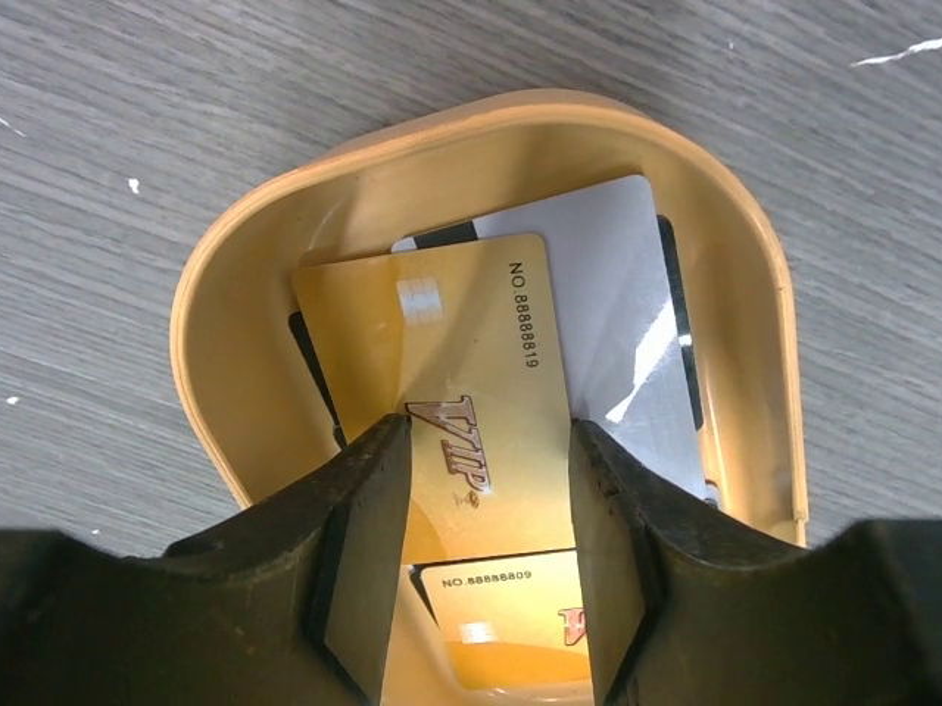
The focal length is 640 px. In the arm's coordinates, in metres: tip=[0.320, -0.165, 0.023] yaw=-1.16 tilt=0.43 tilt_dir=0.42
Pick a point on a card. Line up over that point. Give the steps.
Card: pixel (430, 319)
Where the gripper would land: (486, 429)
Error right in the image: about -0.012 m
Error up in the image: about 0.028 m
Image right, in the arm's axes = (cos(yaw), sin(yaw)) = (cos(-1.16), sin(-1.16)) = (0.399, -0.917)
Image up, in the arm's axes = (-sin(yaw), cos(yaw)) = (0.917, 0.399)
Move = error right * image right + error up * image up = -0.012 * (0.399, -0.917) + 0.028 * (0.917, 0.399) = (0.021, 0.022) m
Target = tip + move = (0.320, -0.165) + (0.021, 0.022) = (0.341, -0.143) m
Length of the move = sqrt(0.021^2 + 0.022^2) = 0.030 m
Lined up before the move (within 0.02 m)? 0.030 >= 0.02, so no
